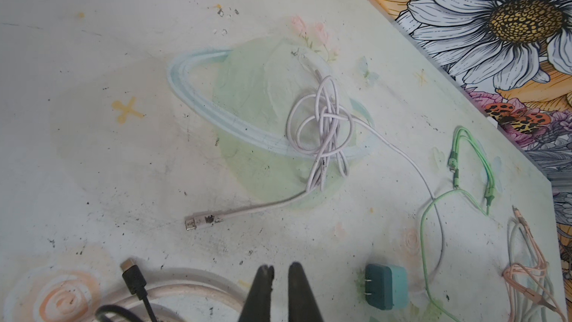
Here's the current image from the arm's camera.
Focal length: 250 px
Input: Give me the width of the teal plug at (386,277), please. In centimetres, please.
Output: about 5 centimetres
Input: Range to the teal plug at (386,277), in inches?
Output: about 11 inches
